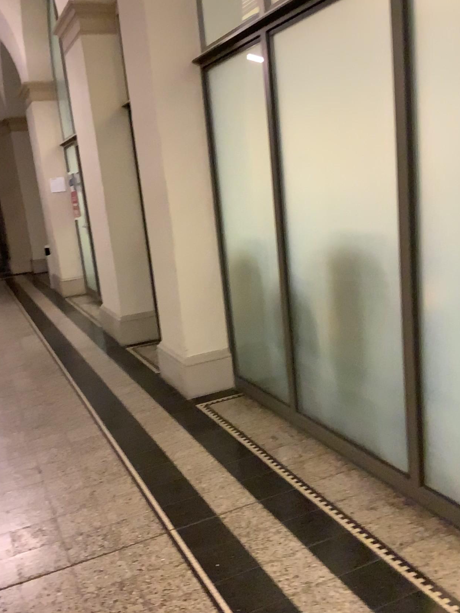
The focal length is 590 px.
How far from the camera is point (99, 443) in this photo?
11.3 ft

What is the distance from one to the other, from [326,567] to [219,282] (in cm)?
226

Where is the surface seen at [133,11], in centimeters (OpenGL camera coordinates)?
(-61, 185, -368)

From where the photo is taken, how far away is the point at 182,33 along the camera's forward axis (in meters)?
3.68

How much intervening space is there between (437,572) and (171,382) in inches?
93.3

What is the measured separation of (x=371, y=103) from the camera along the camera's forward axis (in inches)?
94.1

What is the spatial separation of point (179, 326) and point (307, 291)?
3.90ft

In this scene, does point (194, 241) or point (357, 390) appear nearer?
point (357, 390)

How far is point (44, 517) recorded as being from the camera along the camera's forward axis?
2.68 meters

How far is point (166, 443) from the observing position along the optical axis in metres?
3.36

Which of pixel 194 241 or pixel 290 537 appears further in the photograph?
pixel 194 241

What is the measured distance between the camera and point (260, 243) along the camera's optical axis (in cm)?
352

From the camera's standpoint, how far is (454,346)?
2.21 meters

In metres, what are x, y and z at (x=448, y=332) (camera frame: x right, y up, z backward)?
(0.82, -0.10, -2.22)

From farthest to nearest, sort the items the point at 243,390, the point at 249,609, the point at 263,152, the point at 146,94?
the point at 243,390 → the point at 146,94 → the point at 263,152 → the point at 249,609

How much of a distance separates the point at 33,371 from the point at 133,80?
250 centimetres

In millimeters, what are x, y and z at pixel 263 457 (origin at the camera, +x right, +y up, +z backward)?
(173, -787, -3089)

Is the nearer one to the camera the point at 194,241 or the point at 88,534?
the point at 88,534

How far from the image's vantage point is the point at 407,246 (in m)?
2.30

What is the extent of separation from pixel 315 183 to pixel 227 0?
1.69m

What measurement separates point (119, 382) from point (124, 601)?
2.47m

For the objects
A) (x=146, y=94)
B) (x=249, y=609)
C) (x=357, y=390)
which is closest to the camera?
(x=249, y=609)

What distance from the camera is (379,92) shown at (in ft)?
7.67
